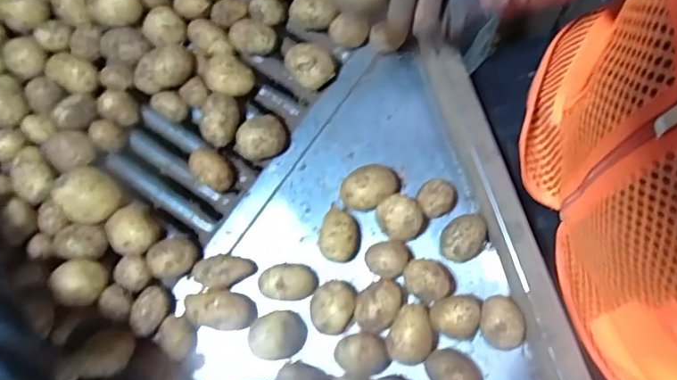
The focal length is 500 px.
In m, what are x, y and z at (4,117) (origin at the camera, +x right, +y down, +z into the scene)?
(-0.338, -0.074, 0.528)

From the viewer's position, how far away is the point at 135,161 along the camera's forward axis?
1.810 ft

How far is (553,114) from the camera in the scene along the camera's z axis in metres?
0.453

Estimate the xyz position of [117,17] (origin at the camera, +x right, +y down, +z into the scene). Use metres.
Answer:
(-0.228, -0.178, 0.529)

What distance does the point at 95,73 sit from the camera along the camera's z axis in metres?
0.545

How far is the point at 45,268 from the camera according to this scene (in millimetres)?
491

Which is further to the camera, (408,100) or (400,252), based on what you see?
(408,100)

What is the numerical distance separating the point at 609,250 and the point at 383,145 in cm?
27.8

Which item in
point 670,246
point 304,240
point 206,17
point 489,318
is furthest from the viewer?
point 206,17

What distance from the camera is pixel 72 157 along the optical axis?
51.8cm

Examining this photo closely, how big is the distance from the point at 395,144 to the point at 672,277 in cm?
33.3

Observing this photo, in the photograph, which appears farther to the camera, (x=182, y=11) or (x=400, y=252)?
(x=182, y=11)

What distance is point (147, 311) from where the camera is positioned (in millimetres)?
472

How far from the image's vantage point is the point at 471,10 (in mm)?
423

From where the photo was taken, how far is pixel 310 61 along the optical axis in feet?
1.727

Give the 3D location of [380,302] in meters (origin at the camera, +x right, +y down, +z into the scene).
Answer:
(0.040, 0.106, 0.465)

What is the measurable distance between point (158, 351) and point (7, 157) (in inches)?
10.09

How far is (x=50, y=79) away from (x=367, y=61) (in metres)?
0.333

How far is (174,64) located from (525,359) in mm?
454

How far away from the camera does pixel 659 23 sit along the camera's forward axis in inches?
8.81

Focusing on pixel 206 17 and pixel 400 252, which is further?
pixel 206 17

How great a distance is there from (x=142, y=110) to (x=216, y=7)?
139 millimetres

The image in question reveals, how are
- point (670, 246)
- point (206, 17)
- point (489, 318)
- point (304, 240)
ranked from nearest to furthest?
point (670, 246) < point (489, 318) < point (304, 240) < point (206, 17)
